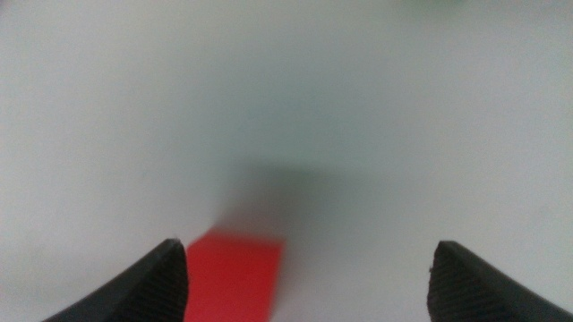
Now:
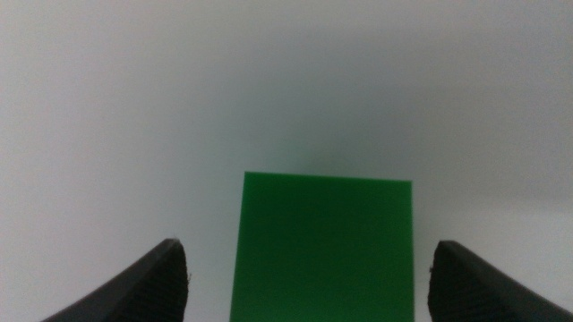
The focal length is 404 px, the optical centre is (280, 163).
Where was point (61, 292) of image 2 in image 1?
out of view
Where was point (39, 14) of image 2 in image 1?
out of view
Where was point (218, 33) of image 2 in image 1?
out of view
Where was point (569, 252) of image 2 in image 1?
out of view
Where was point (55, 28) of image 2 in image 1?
out of view
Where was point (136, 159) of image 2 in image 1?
out of view
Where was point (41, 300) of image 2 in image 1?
out of view
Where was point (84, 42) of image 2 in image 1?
out of view
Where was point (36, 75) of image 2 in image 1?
out of view
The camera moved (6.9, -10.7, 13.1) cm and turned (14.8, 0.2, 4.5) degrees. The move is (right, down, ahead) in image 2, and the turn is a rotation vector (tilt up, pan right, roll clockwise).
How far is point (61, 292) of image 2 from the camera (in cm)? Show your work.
Match in image 1: out of view, so can't triangulate
Depth by eye: about 16.1 cm
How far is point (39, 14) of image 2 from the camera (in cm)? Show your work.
Match in image 1: out of view, so can't triangulate
Depth by eye: about 19.4 cm
